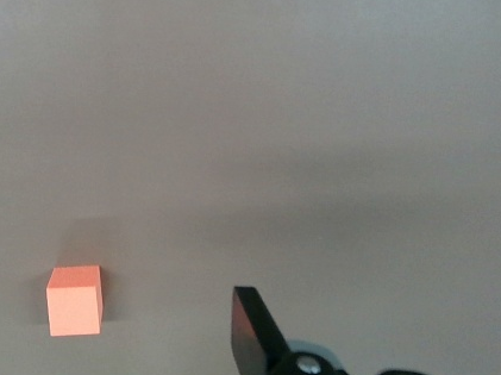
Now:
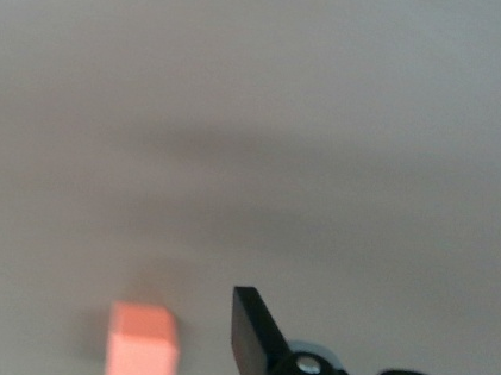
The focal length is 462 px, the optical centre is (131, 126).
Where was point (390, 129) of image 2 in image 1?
[239, 75]
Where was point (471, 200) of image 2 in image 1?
[325, 121]
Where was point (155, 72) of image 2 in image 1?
[35, 67]
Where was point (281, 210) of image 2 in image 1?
[167, 160]
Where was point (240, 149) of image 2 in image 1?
[120, 116]
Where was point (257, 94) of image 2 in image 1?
[122, 68]
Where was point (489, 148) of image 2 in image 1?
[326, 74]
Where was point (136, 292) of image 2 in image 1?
[64, 254]
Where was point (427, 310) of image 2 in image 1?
[316, 223]
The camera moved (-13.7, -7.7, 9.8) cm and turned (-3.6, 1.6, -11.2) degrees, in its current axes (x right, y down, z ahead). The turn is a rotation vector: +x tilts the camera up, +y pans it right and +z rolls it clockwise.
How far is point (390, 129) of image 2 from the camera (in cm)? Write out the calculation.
In image 1: (239, 75)
Lens distortion: small
With the camera's turn undone = (239, 75) rotated by (3.6, -1.6, 11.2) degrees = (237, 67)
Parallax in x = 237 - 390 = -153 px
Pixels from centre = 237 - 131 = 106 px
Depth = (focal length * move right - pixels from centre * move ahead) / parallax = (462 * (-13.7) - 106 * 9.8) / (-153) = (-6329.4 - 1038.8) / (-153) = -7368.2 / (-153) = 48.2 cm
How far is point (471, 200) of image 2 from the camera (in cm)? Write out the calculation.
In image 1: (325, 121)
Lens distortion: too large to triangulate
Depth ~ 49.1 cm
